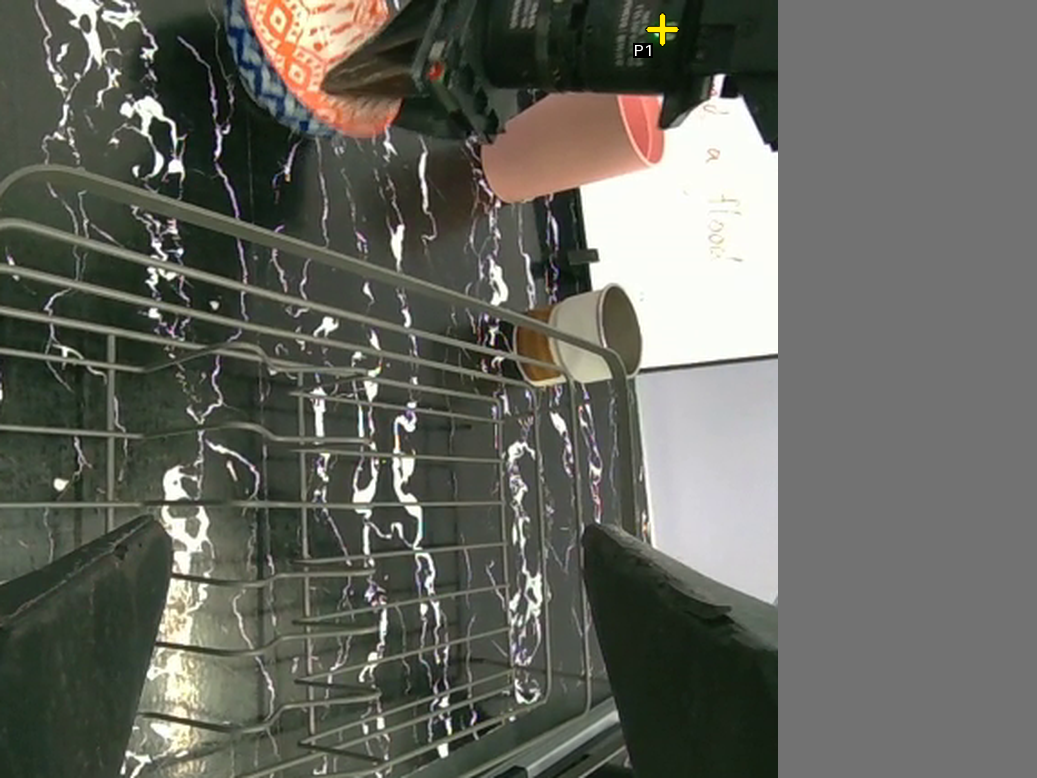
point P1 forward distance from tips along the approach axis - 276 millimeters
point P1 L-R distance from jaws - right by 127 millimeters
